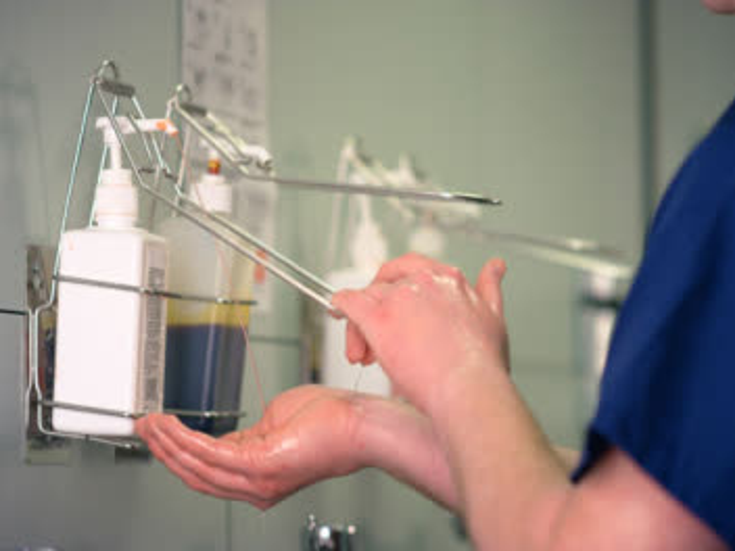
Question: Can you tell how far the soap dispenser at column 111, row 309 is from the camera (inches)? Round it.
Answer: about 47 inches

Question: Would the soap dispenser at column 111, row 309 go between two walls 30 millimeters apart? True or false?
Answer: false

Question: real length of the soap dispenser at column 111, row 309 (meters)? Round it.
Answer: about 0.23 meters

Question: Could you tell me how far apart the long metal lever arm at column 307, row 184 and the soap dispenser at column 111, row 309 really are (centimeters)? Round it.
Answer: about 18 centimeters

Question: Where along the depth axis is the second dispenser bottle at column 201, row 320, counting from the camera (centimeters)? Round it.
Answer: about 129 centimeters

